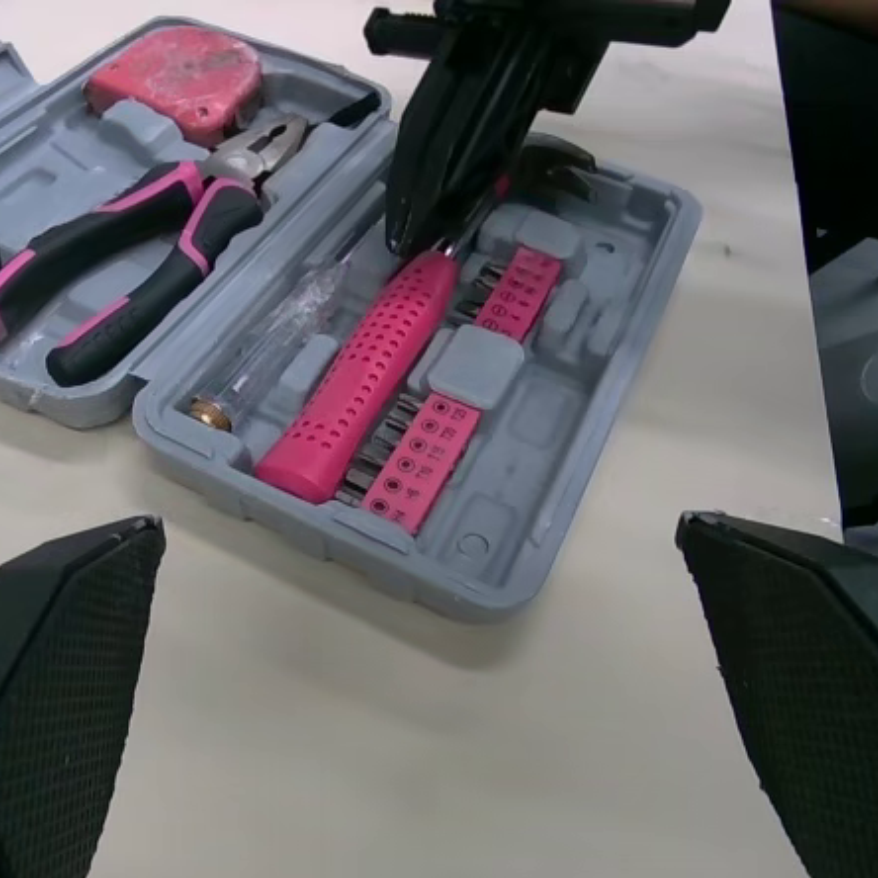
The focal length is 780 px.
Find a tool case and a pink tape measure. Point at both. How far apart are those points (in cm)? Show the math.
Tool case: pixel (582, 394), depth: about 23.7 cm
Pink tape measure: pixel (176, 70), depth: about 31.0 cm
Offset in the image plane: about 19.7 cm
Depth offset = 31.0 - 23.7 = 7.3 cm
Total distance = sqrt(offset in the image plane^2 + depth offset^2) = sqrt(19.7^2 + 7.3^2) = 21.0 cm
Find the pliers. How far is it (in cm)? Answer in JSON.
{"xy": [161, 208], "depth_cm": 26.5}
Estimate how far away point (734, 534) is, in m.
0.09
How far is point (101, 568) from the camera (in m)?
0.08
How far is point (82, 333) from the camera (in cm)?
22.3
